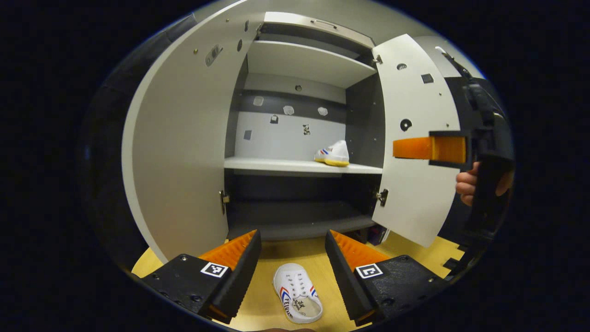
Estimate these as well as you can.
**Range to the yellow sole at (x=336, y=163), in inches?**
14.0

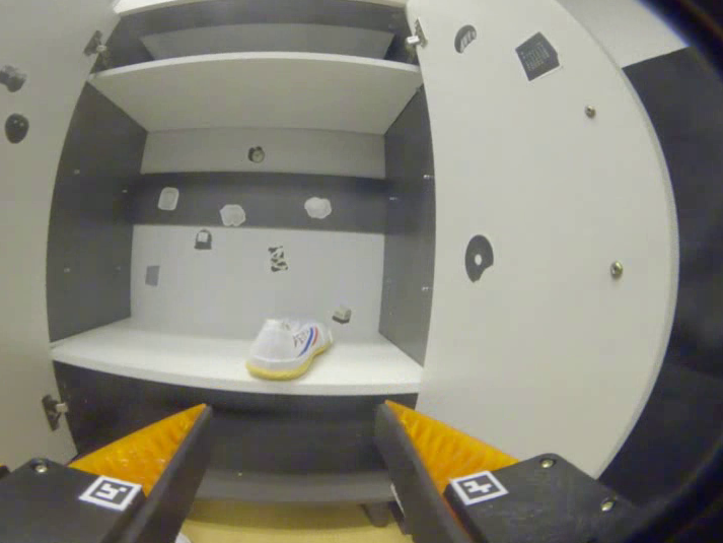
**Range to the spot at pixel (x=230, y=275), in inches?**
22.7

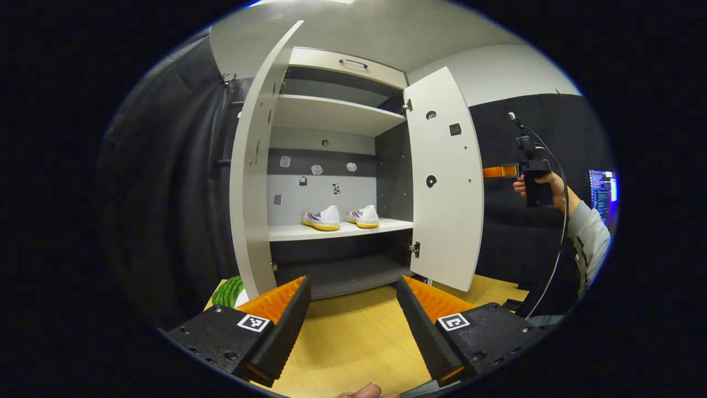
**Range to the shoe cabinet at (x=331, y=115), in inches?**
21.4

